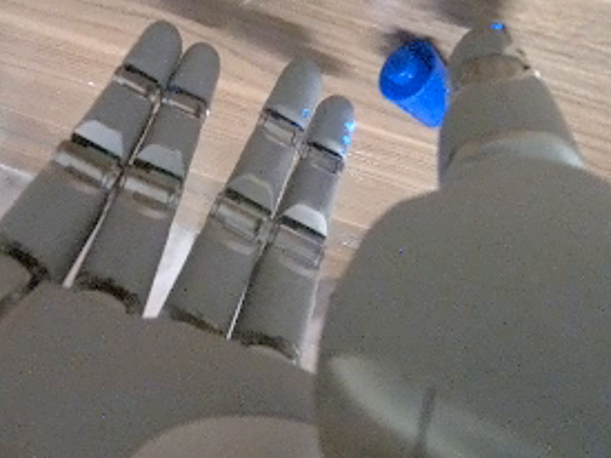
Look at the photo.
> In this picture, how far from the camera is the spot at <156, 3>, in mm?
167 millimeters
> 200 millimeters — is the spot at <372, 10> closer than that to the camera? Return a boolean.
True
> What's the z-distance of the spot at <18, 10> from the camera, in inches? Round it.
8 inches
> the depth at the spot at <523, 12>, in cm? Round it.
13 centimeters
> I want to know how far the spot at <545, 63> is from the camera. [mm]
153 millimeters
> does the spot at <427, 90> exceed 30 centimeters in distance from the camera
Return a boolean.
False
